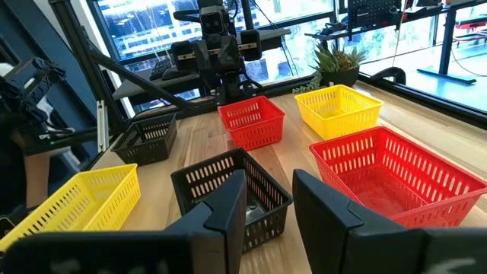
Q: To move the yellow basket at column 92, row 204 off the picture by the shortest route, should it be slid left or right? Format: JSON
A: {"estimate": "left"}
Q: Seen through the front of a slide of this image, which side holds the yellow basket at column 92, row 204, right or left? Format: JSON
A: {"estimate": "left"}
